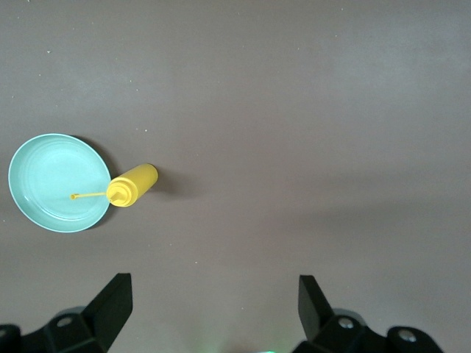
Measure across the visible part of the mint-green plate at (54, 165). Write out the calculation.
Real span ≈ 19.7 cm
Edge pixels: (59, 134), (59, 232)
Span in the image = 232 - 134 = 98 px
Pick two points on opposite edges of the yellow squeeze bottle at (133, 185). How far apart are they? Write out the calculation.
Real span ≈ 4.3 cm
Edge pixels: (123, 174), (141, 194)
Span in the image = √((141 - 123)² + (194 - 174)²) = 27 px
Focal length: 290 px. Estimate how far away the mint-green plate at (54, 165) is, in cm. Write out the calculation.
Depth = focal length × real span / span in the image = 290 × 19.7 / 98 = 58.3 cm
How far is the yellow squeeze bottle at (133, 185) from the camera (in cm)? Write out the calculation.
Depth = focal length × real span / span in the image = 290 × 4.3 / 27 = 46.2 cm
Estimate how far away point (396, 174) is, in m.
0.579
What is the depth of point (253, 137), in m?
0.559
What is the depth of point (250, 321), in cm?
64.5
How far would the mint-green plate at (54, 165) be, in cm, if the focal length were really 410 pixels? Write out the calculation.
Depth = focal length × real span / span in the image = 410 × 19.7 / 98 = 82.4 cm
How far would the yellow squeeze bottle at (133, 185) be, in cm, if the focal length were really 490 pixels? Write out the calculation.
Depth = focal length × real span / span in the image = 490 × 4.3 / 27 = 78.0 cm
